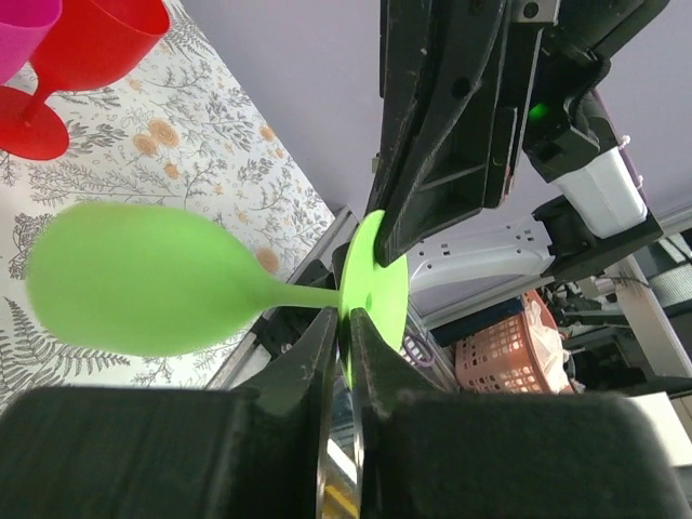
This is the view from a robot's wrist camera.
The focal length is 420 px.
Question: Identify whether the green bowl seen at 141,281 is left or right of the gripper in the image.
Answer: left

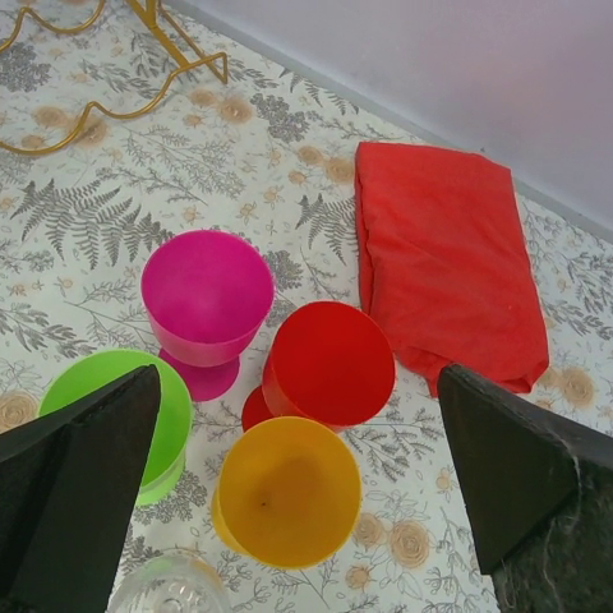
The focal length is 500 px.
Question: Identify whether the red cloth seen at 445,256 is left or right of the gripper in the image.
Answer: right

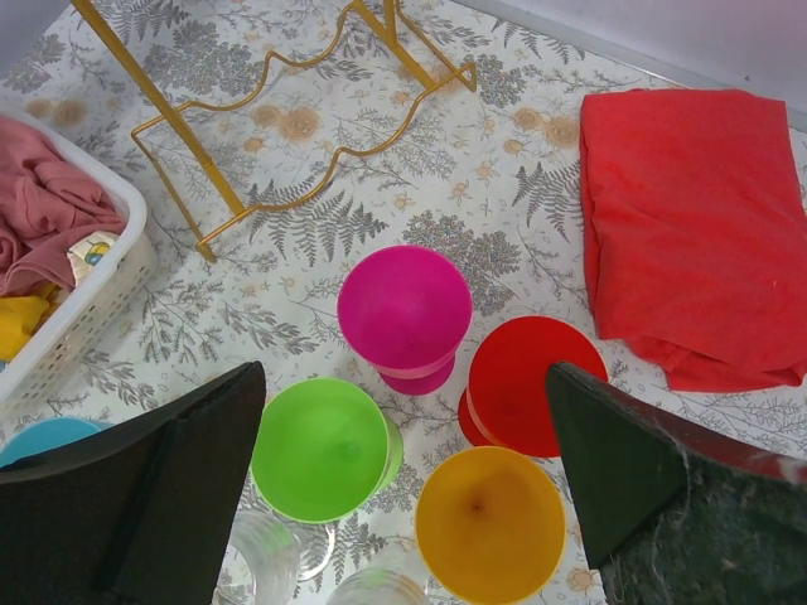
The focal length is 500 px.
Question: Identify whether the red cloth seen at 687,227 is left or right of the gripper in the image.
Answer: right

